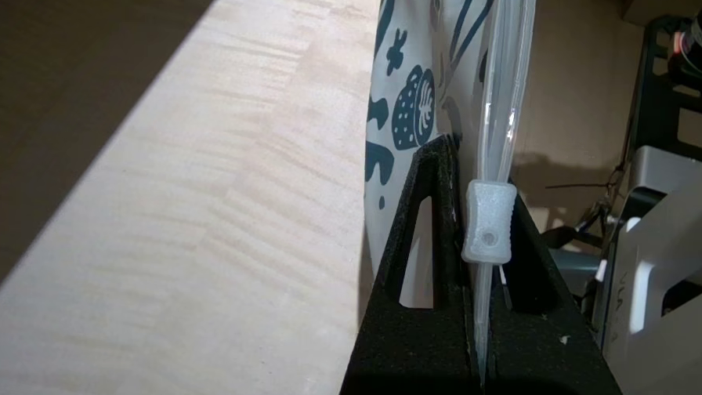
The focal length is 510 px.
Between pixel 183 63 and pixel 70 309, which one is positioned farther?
pixel 183 63

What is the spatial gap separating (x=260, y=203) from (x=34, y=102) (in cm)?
15.8

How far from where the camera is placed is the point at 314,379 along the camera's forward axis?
0.853 feet

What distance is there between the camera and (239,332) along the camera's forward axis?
26.9cm

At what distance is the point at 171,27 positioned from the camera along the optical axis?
364 millimetres

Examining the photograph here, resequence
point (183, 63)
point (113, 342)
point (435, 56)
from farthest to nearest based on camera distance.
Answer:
point (183, 63), point (113, 342), point (435, 56)

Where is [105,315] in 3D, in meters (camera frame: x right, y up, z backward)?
(-0.121, -0.058, -0.272)

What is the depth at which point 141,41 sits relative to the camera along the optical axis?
358mm

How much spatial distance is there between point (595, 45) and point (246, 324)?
145.8cm

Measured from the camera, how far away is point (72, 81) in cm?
34.1

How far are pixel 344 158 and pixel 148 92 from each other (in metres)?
0.13

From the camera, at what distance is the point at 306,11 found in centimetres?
37.4

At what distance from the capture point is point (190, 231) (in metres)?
0.29

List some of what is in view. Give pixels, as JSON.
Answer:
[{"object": "small white zip slider", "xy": [487, 222]}]

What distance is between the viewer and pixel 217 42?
35.8cm

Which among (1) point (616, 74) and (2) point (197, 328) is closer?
(2) point (197, 328)

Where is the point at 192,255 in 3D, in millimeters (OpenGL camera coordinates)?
(-84, -31, -288)

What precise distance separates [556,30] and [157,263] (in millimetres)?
1437
